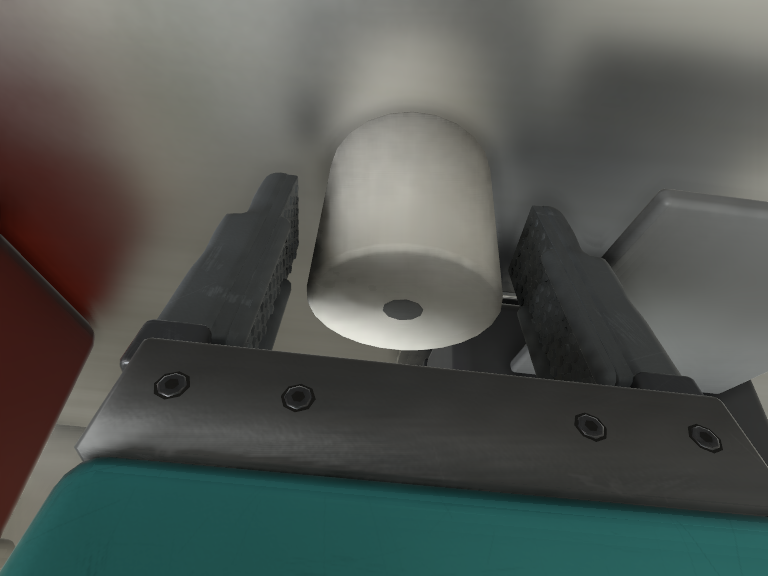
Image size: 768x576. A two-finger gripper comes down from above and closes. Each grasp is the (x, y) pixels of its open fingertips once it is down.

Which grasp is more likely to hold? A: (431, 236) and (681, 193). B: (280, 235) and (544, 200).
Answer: B

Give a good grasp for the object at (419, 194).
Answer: [[289, 228], [527, 239]]

